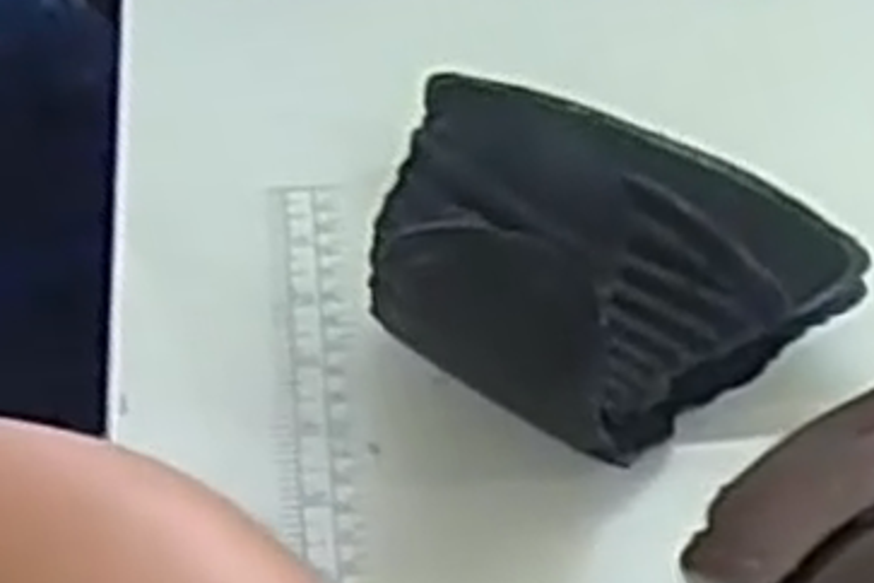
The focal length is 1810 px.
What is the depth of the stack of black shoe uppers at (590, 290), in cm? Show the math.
Edges: (417, 127), (858, 303)
Real size: about 13.0 cm
Size in pixels = sqrt((858 - 417)^2 + (303 - 127)^2) = 475 px
Depth = focal length * real size / size in pixels = 1810 * 13.0 / 475 = 49.5 cm
